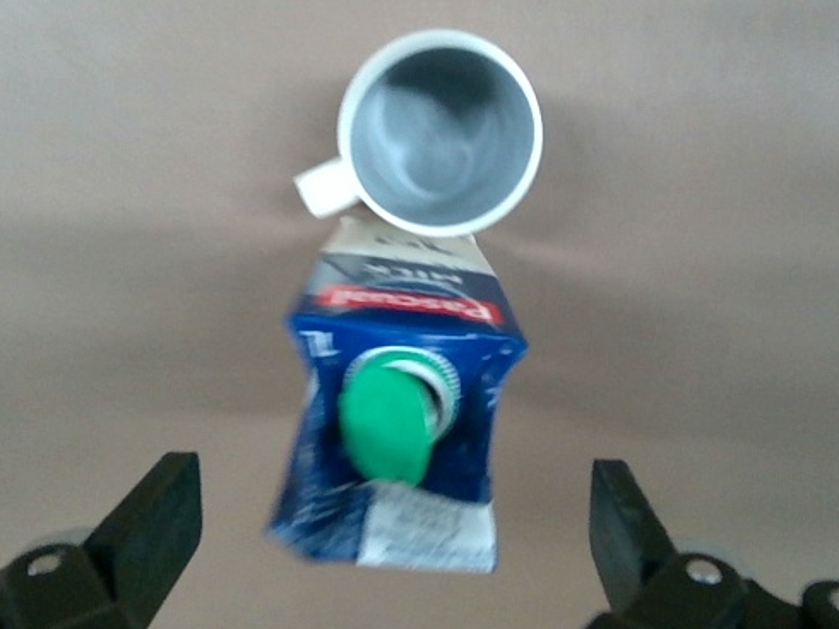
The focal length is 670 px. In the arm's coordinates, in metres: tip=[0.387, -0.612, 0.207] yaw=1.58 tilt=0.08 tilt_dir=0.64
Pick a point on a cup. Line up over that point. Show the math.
Cup: at (439, 134)
Where the gripper would land: (397, 461)
Error right in the image ≈ 0.023 m
Error up in the image ≈ 0.090 m
Image right, in the arm's axes = (cos(yaw), sin(yaw)) = (cos(1.58), sin(1.58)) = (-0.009, 1.000)
Image up, in the arm's axes = (-sin(yaw), cos(yaw)) = (-1.000, -0.009)
Move = error right * image right + error up * image up = 0.023 * (-0.009, 1.000) + 0.090 * (-1.000, -0.009) = (-0.090, 0.022) m
New position = tip + move = (0.387, -0.612) + (-0.090, 0.022) = (0.297, -0.590) m
Distance to move = sqrt((-0.090)^2 + 0.022^2) = 0.093 m
Lined up to begin with (within 0.02 m)? 0.093 >= 0.02, so no
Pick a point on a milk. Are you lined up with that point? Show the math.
Milk: at (399, 425)
Where the gripper would land: (397, 461)
Error right in the image ≈ 0.001 m
Error up in the image ≈ 0.010 m
Image right, in the arm's axes = (cos(yaw), sin(yaw)) = (cos(1.58), sin(1.58)) = (-0.009, 1.000)
Image up, in the arm's axes = (-sin(yaw), cos(yaw)) = (-1.000, -0.009)
Move = error right * image right + error up * image up = 0.001 * (-0.009, 1.000) + 0.010 * (-1.000, -0.009) = (-0.010, 0.001) m
New position = tip + move = (0.387, -0.612) + (-0.010, 0.001) = (0.377, -0.611) m
Distance to move = sqrt((-0.010)^2 + 0.001^2) = 0.010 m
Lined up (within 0.02 m)? 0.010 < 0.02, so yes
